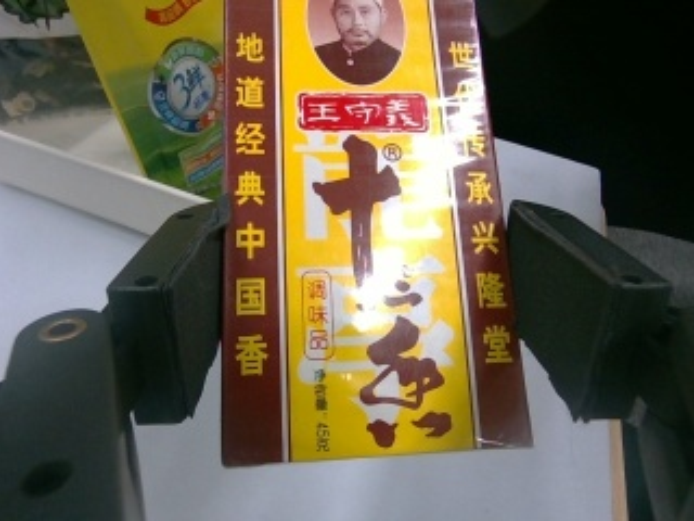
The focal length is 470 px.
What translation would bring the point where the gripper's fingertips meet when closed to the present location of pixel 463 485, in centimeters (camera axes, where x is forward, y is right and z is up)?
(8.1, 4.4, -9.5)

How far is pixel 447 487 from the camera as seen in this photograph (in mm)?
188

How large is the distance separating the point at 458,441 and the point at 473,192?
46mm

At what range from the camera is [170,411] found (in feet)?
0.239

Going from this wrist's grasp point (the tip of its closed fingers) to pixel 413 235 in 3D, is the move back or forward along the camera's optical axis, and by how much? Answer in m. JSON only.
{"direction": "back", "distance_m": 0.021}

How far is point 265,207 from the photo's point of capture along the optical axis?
8.5 centimetres

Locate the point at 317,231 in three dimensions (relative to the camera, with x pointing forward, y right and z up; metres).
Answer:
(0.085, -0.005, 0.005)

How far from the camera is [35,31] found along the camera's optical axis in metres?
0.235

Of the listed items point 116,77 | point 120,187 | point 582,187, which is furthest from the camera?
point 582,187

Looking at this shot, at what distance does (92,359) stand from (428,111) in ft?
0.240

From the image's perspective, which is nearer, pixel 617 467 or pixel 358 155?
pixel 358 155

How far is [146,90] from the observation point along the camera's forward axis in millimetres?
199

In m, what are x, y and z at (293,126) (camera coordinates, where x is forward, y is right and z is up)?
(0.089, -0.010, 0.025)

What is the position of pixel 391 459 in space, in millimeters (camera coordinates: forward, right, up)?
(193, 18, -81)

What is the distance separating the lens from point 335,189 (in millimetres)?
87

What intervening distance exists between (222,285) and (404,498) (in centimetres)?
14.0

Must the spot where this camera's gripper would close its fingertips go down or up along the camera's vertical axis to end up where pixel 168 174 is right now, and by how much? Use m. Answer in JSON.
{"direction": "up", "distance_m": 0.038}

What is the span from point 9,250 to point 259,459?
24.4 cm

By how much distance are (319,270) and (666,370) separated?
5.3 cm

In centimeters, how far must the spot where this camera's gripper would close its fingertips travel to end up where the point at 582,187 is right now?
30.8

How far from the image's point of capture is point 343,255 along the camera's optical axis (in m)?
0.084

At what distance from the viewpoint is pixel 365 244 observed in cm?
8.5

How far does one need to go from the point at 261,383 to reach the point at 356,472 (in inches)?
5.06

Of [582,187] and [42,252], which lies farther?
[582,187]

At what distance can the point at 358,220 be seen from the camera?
0.086 metres

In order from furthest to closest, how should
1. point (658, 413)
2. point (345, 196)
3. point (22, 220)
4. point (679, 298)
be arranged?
point (679, 298)
point (22, 220)
point (345, 196)
point (658, 413)

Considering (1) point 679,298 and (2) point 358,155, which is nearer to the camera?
(2) point 358,155
